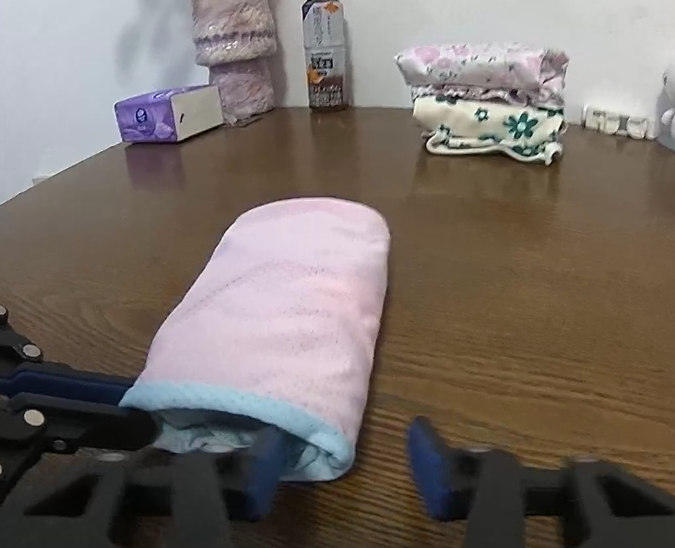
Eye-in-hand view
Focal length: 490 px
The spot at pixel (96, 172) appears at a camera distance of 58.8 centimetres.
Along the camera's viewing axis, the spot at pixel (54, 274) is 33.7 centimetres out.
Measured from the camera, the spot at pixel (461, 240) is 32.0 centimetres away.
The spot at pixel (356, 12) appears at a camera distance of 69.5 centimetres.
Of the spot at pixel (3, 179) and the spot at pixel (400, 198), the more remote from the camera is the spot at pixel (3, 179).
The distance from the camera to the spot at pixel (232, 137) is 64.2 centimetres.
